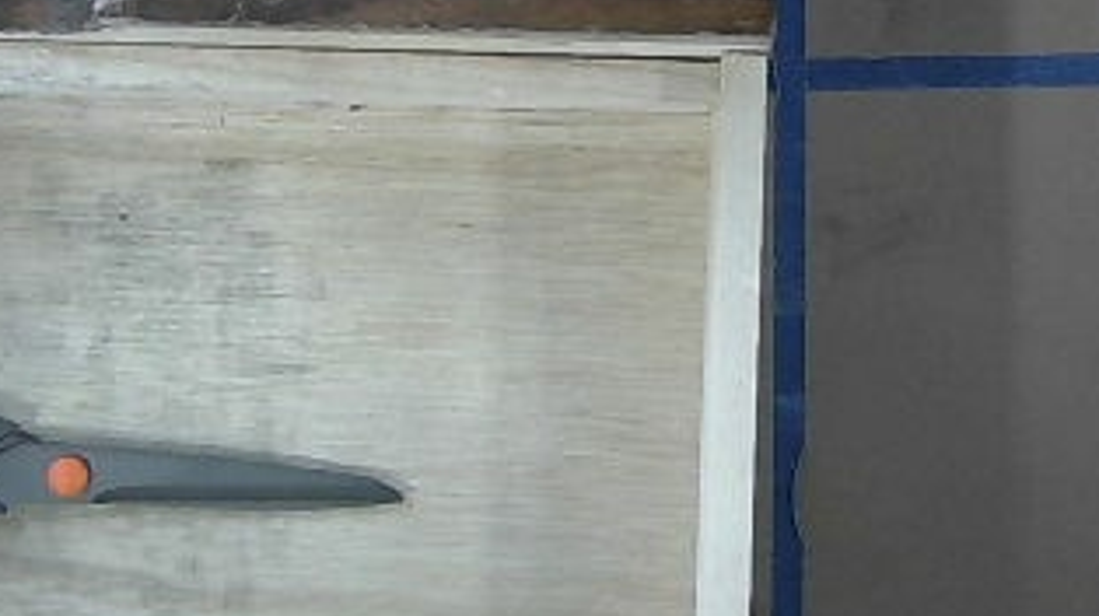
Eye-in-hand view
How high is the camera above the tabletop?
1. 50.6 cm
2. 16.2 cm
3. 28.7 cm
1
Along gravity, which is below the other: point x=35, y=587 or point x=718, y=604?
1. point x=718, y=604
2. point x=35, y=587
2
